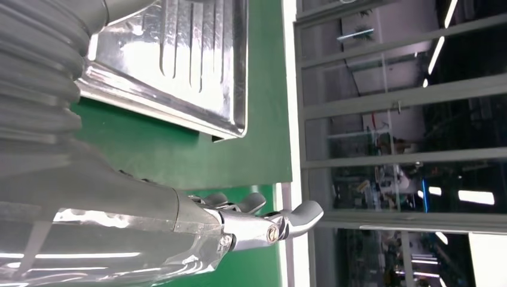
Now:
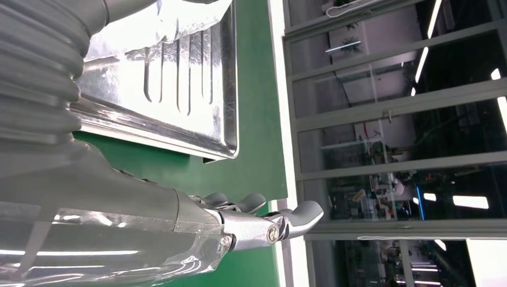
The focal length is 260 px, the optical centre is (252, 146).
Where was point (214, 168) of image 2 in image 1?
[223, 147]
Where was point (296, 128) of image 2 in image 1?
[304, 116]
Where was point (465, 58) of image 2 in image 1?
[482, 50]
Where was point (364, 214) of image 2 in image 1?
[367, 205]
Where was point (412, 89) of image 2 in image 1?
[425, 80]
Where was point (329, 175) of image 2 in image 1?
[335, 164]
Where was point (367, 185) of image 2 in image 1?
[372, 176]
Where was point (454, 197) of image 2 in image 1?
[459, 192]
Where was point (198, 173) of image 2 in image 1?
[207, 152]
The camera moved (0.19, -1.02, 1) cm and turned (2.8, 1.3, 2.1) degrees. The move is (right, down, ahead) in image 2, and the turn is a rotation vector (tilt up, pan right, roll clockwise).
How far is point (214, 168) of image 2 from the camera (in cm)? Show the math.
In image 1: (223, 147)
Lens distortion: small
Corrected for the turn = (223, 147) rotated by (-2.8, -1.3, -2.1) degrees = (217, 161)
Disparity in y = 161 − 168 = -7 px, too small to triangulate
Estimated depth ≈ 49.1 cm
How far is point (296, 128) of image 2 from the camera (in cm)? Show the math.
In image 1: (304, 116)
Lens distortion: small
Corrected for the turn = (304, 116) rotated by (-2.8, -1.3, -2.1) degrees = (297, 127)
Disparity in x = 297 − 296 = 1 px, too small to triangulate
Estimated depth ≈ 305.7 cm
